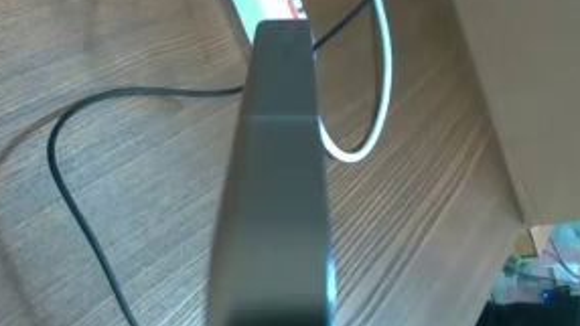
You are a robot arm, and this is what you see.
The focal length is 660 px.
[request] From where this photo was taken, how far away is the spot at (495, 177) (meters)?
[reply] 0.884 m
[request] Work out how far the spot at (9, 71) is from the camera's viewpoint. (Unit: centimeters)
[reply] 36.2 cm
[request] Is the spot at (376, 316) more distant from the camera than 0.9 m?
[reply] no
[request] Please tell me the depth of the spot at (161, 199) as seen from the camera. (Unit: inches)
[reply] 16.9 in
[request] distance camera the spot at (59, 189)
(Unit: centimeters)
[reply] 37.1 cm
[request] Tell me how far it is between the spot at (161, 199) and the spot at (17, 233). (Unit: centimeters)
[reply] 10.3 cm
